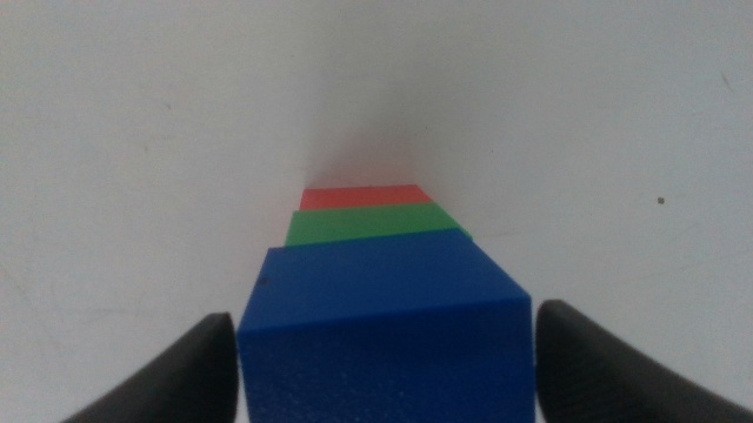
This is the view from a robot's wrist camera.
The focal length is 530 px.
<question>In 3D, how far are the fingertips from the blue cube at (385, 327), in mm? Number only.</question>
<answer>20</answer>
